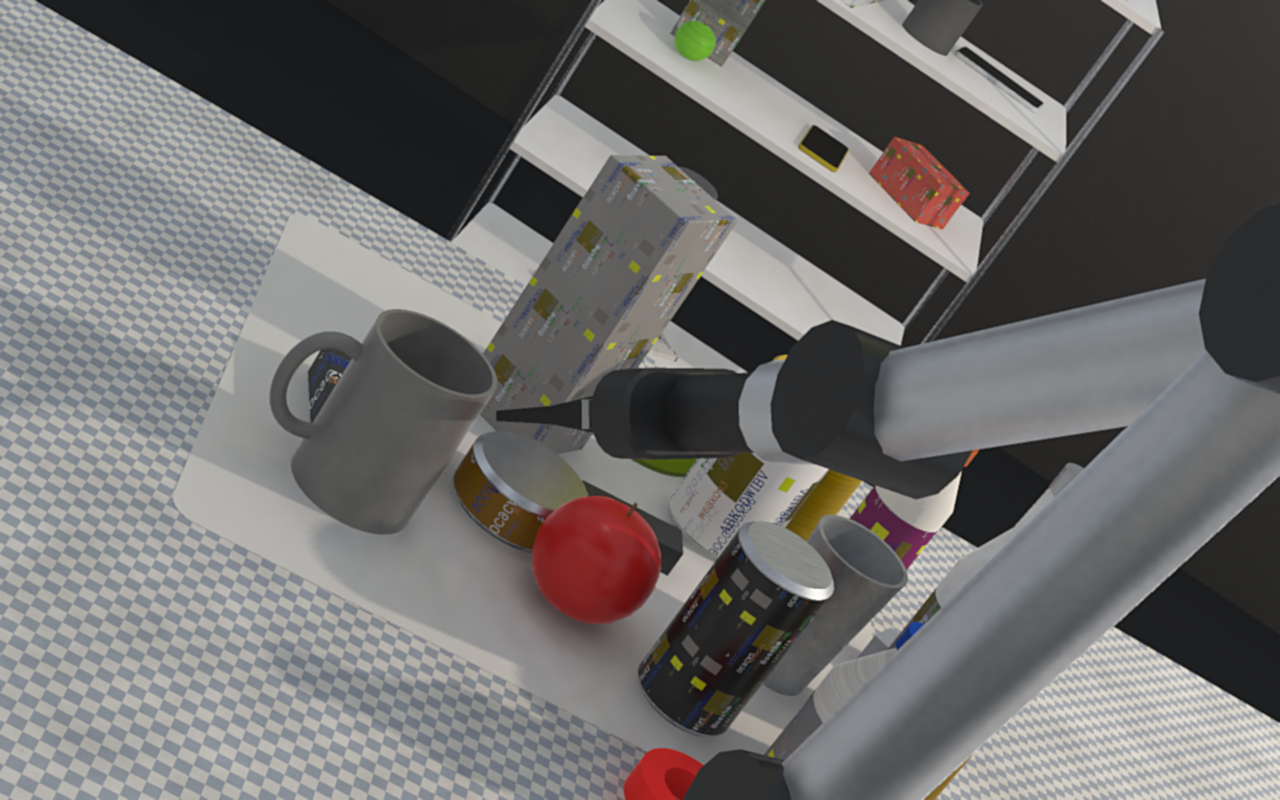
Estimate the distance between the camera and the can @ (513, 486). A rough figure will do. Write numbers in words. four feet
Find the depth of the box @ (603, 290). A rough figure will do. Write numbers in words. five feet
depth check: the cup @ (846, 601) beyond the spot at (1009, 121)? no
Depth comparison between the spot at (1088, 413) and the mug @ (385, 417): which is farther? the mug @ (385, 417)
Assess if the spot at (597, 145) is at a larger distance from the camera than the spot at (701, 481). yes
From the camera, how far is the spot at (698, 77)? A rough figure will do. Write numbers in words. eleven feet
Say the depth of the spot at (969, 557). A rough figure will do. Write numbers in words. four feet
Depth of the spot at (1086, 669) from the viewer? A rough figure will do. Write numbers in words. five feet
